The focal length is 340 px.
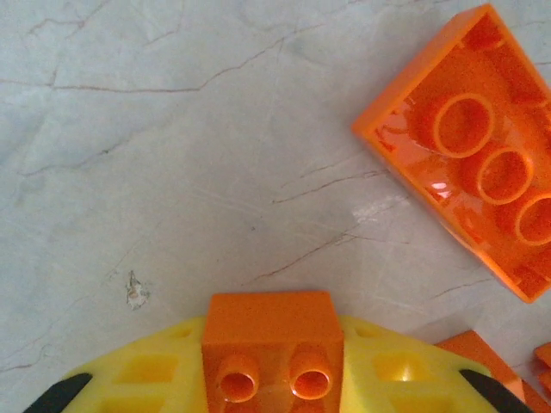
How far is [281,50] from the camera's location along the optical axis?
0.072 metres

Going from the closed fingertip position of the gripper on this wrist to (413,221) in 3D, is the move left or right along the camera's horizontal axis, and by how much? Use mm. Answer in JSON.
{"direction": "right", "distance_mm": 37}

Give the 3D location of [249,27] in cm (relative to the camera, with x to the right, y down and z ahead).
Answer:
(-0.4, -3.8, 7.0)

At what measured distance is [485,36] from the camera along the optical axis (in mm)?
64

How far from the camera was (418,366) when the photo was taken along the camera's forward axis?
2.58 inches

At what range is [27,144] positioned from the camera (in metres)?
0.074

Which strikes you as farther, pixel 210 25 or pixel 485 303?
pixel 485 303

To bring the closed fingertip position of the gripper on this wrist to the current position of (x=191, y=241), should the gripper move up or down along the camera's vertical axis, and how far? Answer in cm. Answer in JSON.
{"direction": "up", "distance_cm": 2.7}

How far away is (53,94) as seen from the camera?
0.071 m

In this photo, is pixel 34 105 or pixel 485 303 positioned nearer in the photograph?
pixel 34 105

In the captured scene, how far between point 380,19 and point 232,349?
7.9cm

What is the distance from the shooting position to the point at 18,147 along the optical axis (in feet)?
0.242

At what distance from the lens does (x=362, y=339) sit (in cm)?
7.5

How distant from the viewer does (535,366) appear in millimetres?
110

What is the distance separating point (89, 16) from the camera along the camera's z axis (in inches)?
2.64

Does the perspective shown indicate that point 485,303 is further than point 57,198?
Yes

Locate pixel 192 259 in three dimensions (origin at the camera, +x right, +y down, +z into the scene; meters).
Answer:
(-0.020, 0.013, 0.087)

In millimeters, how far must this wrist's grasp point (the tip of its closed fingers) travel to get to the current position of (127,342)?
40

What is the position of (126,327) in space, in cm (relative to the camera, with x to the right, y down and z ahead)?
(-3.9, 3.3, 9.2)

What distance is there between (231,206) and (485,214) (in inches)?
2.39

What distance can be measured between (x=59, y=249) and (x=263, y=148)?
0.183 ft

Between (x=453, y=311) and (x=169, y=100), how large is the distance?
0.321ft

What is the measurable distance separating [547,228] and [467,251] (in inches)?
0.75

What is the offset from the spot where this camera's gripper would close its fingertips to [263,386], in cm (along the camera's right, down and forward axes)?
(-0.3, 0.6, -1.6)

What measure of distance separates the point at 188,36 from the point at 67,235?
55 mm
